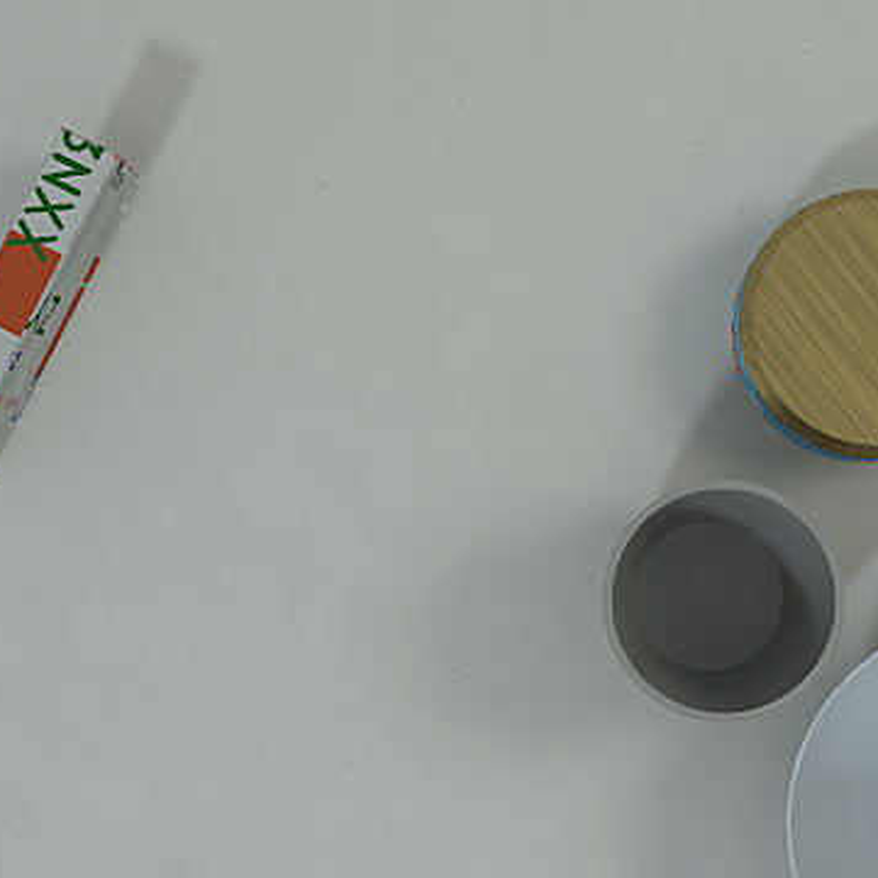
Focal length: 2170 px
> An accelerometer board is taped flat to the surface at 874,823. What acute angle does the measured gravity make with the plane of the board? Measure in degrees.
44
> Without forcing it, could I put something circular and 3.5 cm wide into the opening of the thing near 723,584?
yes
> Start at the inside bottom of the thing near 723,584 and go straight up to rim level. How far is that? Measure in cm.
6.0
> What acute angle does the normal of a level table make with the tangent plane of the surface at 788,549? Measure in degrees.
13
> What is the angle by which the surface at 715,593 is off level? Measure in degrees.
0
